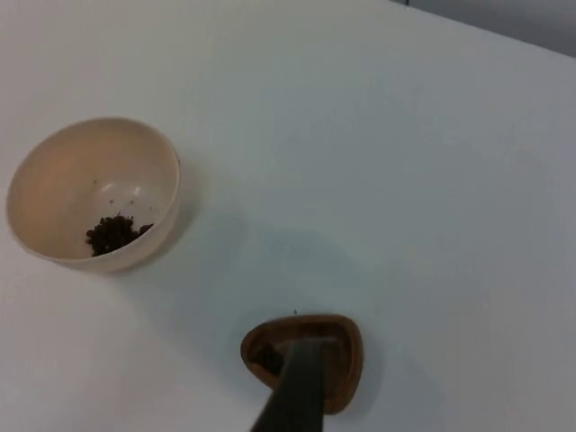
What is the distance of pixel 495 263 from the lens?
0.473 meters

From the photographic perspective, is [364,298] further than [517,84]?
No

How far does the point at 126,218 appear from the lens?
1.708 ft

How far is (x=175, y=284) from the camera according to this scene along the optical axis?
48.6 centimetres

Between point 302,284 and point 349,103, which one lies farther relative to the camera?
point 349,103

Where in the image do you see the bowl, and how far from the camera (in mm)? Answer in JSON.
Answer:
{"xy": [91, 193], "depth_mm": 532}

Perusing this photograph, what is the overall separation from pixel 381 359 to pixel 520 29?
16.51 inches

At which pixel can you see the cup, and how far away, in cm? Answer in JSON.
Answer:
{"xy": [346, 346], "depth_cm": 43.2}

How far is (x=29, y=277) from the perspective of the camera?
1.648ft

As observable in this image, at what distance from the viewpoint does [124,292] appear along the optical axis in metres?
0.487

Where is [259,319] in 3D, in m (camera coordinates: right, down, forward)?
(-0.023, 0.074, 0.464)

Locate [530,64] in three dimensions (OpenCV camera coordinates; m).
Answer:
(0.256, -0.176, 0.582)

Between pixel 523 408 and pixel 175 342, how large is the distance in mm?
277

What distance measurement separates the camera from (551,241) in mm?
480

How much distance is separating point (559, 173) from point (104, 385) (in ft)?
1.452

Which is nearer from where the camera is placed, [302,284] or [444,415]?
[444,415]

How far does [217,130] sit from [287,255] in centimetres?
16.6

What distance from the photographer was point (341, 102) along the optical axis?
1.890 ft

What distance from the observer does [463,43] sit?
0.604m
